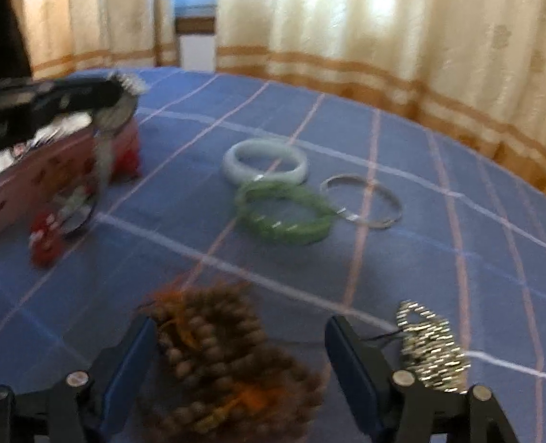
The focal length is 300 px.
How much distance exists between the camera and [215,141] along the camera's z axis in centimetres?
28.7

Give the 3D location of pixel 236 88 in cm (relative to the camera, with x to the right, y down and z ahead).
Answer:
(-5.1, -20.7, 41.9)

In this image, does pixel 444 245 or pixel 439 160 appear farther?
pixel 439 160

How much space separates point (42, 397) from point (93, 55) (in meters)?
1.18

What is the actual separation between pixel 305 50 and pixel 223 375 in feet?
2.55

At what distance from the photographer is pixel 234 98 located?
38.9 cm

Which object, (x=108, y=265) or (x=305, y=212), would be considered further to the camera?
(x=305, y=212)

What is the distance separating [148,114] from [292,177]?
22.3 centimetres

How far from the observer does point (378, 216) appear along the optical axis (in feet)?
0.75

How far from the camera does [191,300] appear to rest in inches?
5.02

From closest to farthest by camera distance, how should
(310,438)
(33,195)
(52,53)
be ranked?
(310,438) < (33,195) < (52,53)

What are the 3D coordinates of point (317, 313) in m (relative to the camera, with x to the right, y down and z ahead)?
(0.025, 0.050, 0.155)

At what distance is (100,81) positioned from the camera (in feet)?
0.40

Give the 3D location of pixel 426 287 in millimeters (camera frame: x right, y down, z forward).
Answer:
(106, 42, 179)

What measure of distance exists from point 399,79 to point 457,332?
687mm

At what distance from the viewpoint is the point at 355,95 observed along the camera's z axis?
2.512 ft

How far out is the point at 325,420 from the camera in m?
0.11

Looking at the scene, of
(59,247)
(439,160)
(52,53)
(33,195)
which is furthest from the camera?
(52,53)

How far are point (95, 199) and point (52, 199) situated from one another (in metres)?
0.05

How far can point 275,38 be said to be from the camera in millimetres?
646

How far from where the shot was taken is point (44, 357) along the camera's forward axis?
0.352ft

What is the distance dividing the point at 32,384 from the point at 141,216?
5.32 inches

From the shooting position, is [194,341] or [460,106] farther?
[460,106]
